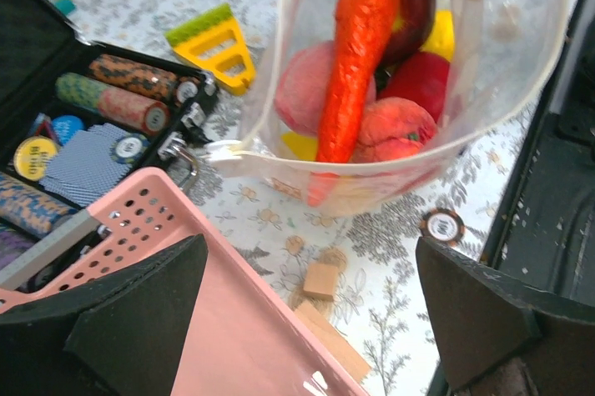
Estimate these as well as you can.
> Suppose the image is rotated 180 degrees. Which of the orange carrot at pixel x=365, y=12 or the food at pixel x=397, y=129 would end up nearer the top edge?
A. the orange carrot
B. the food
B.
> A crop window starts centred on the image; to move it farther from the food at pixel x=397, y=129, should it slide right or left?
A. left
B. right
A.
